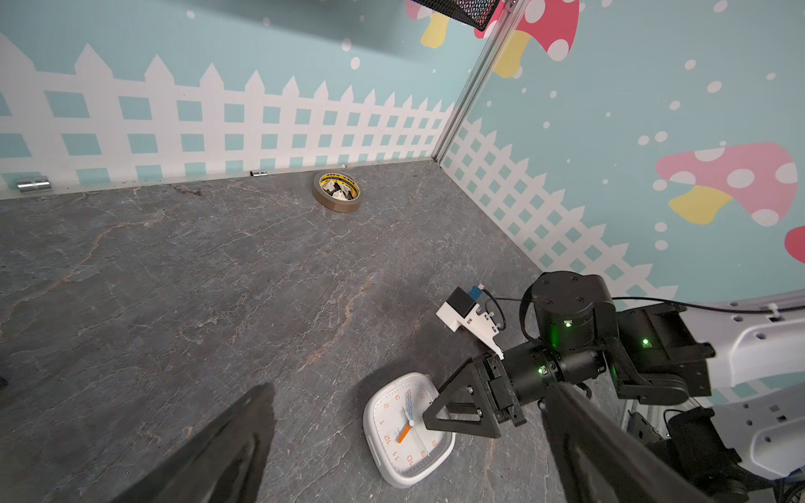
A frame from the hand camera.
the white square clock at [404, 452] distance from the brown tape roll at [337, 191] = 41.9 cm.
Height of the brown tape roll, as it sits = 2.2 cm.
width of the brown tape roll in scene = 9.8 cm.
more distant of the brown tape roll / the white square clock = The brown tape roll.
